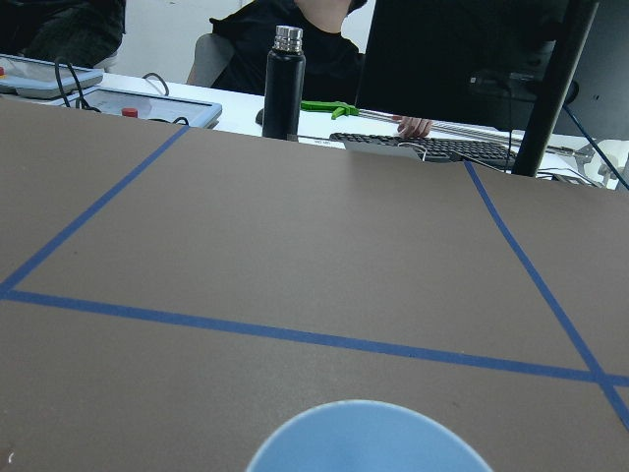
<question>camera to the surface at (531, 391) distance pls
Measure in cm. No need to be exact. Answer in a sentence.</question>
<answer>From the lens, the surface at (531, 391) is about 28 centimeters away.</answer>
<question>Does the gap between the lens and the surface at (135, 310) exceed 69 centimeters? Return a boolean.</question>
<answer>false</answer>
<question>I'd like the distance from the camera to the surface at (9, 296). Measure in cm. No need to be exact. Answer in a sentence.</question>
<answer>The range from the camera to the surface at (9, 296) is 29 centimeters.</answer>
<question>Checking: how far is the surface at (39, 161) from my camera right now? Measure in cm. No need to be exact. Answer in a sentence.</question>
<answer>Along the camera's viewing axis, the surface at (39, 161) is 47 centimeters out.</answer>
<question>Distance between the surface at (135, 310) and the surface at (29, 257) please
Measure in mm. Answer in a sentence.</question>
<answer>The surface at (135, 310) and the surface at (29, 257) are 101 millimeters apart.</answer>
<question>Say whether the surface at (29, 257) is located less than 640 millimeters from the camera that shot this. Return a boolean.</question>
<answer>true</answer>
